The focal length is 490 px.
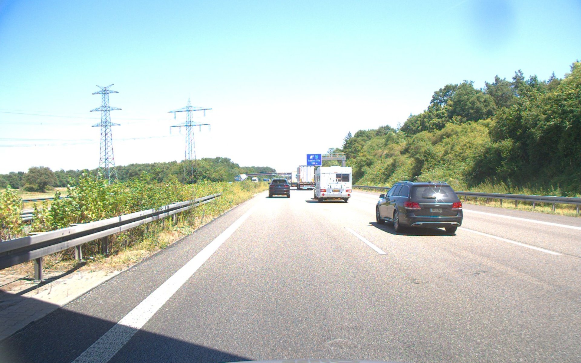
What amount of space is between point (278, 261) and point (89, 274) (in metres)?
3.34

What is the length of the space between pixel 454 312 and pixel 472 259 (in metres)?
4.06

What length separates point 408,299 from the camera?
6.32 meters

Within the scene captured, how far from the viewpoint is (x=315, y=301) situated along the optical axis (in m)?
6.25

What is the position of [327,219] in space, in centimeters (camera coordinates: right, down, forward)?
(127, 154, 1943)

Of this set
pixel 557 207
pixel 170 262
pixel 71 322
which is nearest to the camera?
pixel 71 322

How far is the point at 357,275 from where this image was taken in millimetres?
7943

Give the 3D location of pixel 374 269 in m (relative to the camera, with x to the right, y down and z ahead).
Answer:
(1.37, 1.49, 8.45)

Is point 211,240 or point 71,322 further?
point 211,240

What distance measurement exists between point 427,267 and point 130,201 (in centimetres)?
660

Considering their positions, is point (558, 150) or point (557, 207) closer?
point (557, 207)

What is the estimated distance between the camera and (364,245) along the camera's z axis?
11.7 meters

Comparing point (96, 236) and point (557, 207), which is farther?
point (557, 207)

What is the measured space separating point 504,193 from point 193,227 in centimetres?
2079

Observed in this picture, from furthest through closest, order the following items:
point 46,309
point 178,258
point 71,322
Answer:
point 178,258
point 46,309
point 71,322

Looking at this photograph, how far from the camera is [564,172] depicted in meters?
30.5

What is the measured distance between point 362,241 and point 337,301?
631 centimetres

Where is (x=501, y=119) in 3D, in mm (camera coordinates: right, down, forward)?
(17206, -4660, 40822)

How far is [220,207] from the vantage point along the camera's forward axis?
22.7 metres

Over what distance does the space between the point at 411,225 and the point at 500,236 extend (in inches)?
97.4

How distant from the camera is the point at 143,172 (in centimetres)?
1324

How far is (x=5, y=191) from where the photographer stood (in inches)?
391

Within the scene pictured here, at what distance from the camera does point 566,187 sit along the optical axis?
28159 millimetres
